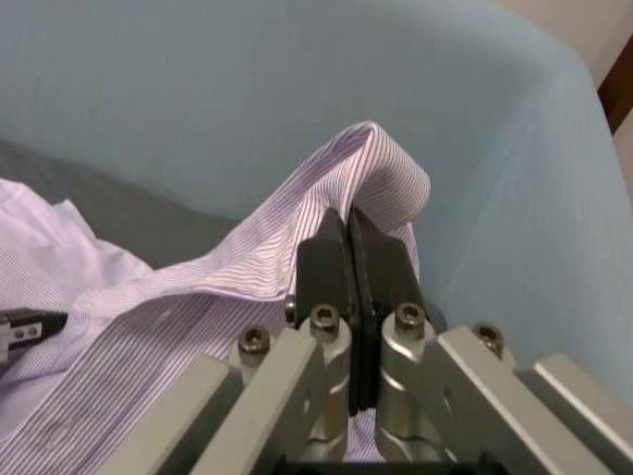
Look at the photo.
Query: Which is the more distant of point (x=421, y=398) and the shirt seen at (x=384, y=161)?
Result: shirt seen at (x=384, y=161)
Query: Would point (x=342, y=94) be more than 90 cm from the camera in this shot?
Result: nope
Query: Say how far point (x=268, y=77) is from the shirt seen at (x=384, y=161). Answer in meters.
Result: 0.414
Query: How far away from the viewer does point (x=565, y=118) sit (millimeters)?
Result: 470
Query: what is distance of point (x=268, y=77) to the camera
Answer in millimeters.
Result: 518
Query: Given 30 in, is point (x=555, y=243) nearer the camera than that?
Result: yep
